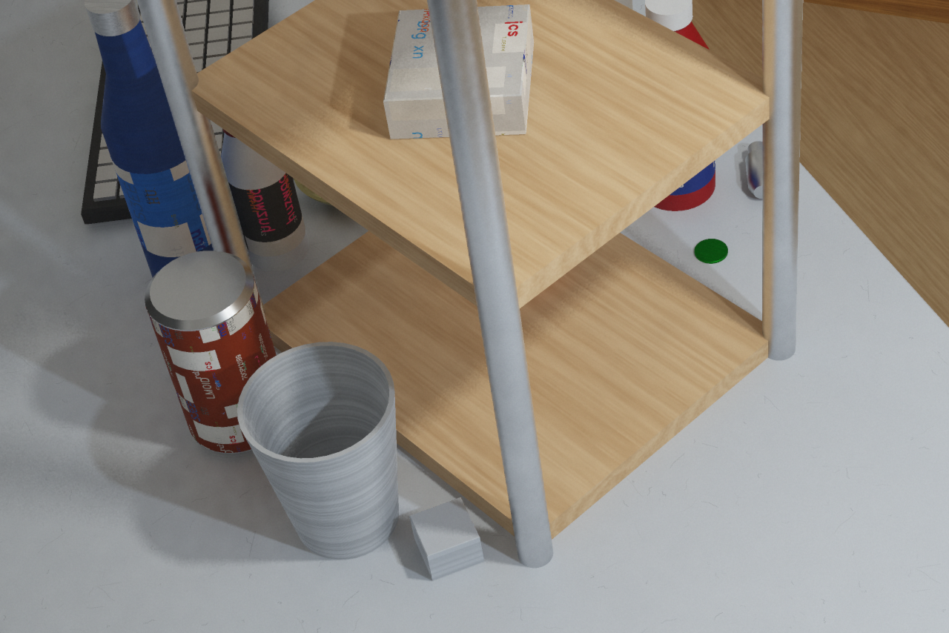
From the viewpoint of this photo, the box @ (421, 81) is 980 millimeters away.
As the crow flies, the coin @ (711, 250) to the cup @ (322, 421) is 302 millimeters.
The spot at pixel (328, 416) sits 1068 millimeters from the camera.
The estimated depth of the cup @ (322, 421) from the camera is 1070 millimeters.
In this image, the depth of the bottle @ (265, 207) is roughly 1197 millimeters.
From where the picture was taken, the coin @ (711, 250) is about 1202 millimeters away.
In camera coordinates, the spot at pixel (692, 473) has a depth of 1077 millimeters.
